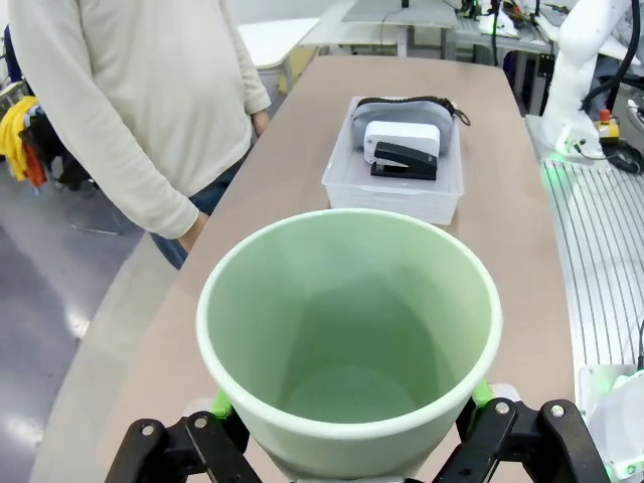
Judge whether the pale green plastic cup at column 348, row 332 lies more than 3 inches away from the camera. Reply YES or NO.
YES
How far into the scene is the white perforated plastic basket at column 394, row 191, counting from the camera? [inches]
It's 20.5 inches away.
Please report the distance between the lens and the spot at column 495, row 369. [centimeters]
41.0 centimeters or so.
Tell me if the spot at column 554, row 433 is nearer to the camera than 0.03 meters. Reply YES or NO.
NO
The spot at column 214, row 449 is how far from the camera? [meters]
Estimated at 0.085 meters.
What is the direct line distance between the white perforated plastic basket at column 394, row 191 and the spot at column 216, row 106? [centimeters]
Best guess: 39.3 centimeters.
